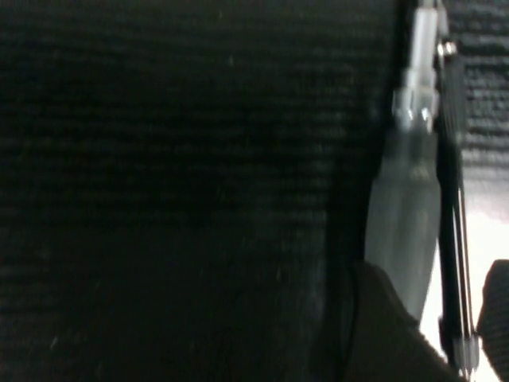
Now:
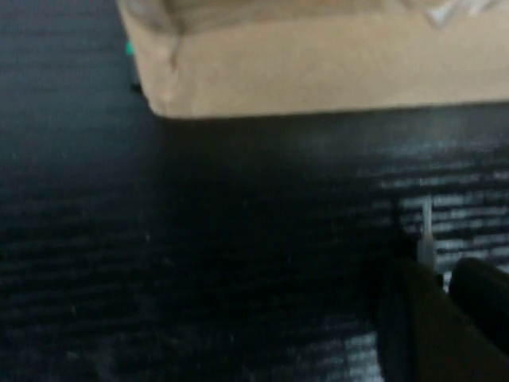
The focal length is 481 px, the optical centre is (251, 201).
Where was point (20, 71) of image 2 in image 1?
out of view
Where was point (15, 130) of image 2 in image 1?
out of view
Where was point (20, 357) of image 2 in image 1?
out of view
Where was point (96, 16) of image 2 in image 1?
out of view
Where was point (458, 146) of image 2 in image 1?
out of view
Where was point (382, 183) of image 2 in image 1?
out of view
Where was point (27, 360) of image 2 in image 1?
out of view
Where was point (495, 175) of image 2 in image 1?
out of view
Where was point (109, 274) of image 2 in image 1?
out of view
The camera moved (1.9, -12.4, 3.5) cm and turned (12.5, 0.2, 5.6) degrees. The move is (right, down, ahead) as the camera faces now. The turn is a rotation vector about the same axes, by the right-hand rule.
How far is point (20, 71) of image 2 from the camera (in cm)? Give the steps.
Match in image 1: out of view, so can't triangulate
Depth ≈ 12.7 cm
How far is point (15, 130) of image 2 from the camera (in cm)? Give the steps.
Match in image 1: out of view, so can't triangulate
Depth ≈ 12.6 cm
